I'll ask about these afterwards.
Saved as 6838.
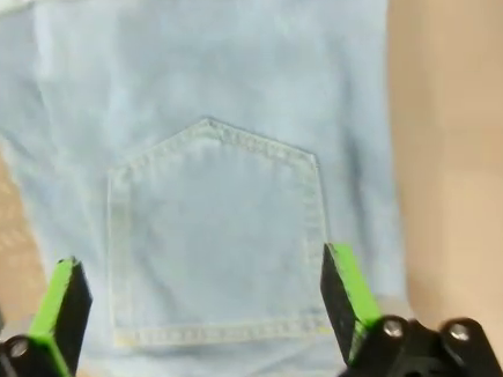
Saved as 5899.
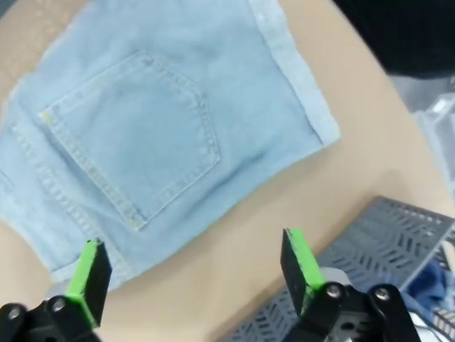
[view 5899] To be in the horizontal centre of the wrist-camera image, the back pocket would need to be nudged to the right.
